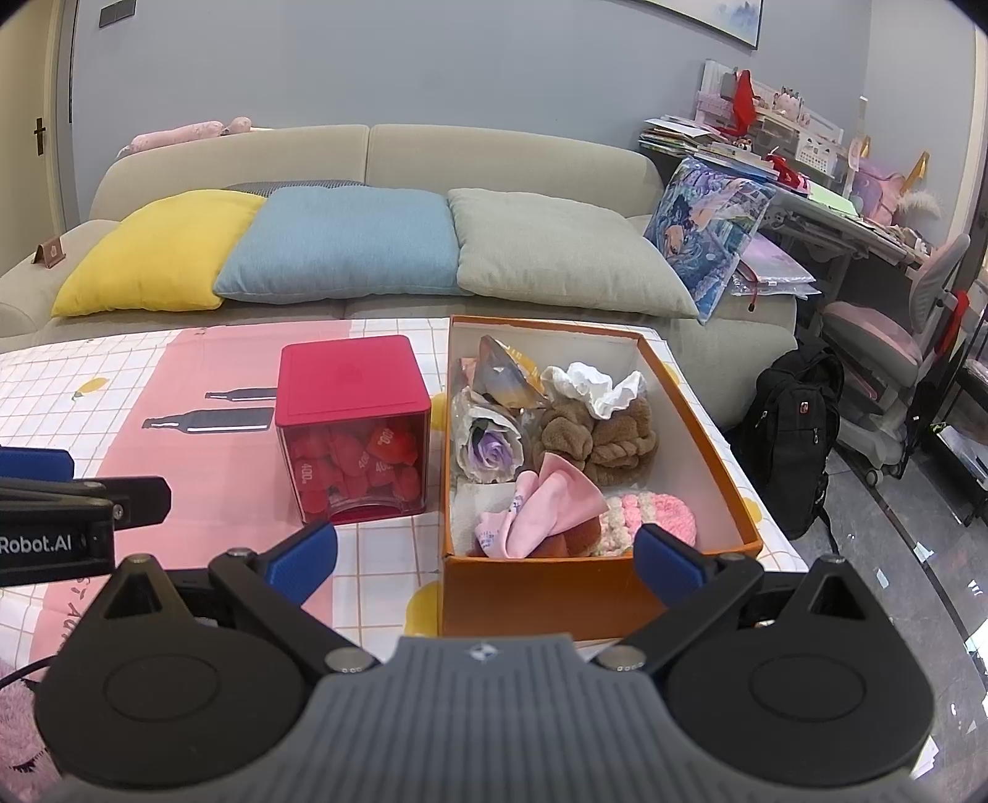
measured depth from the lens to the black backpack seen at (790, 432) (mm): 816
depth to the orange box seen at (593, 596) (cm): 27.1
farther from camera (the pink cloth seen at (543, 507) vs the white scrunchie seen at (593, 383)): white scrunchie
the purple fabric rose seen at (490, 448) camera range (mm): 397
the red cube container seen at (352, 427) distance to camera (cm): 33.8
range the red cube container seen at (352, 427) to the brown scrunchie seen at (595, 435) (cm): 20.8
